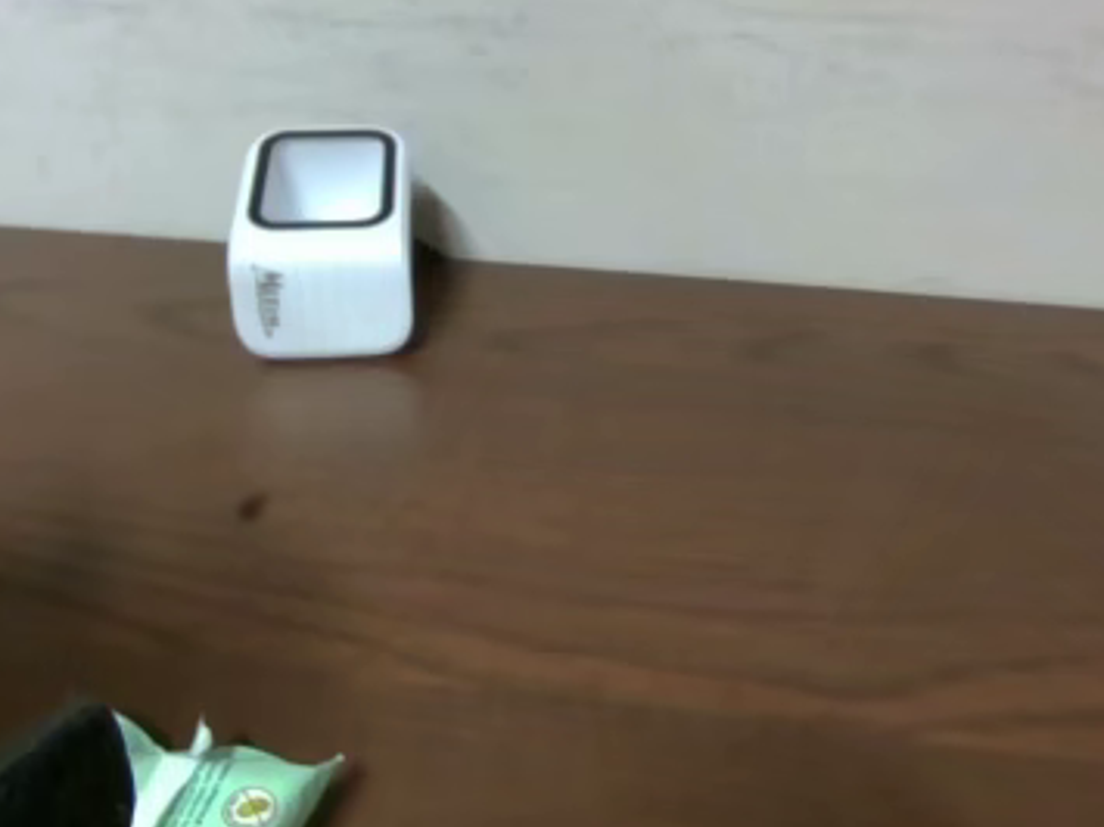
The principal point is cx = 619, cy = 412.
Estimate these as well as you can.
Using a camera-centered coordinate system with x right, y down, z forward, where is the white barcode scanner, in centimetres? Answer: (-14.3, -8.3, 48.7)
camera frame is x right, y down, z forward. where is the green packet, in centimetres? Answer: (-10.0, 10.0, 25.4)
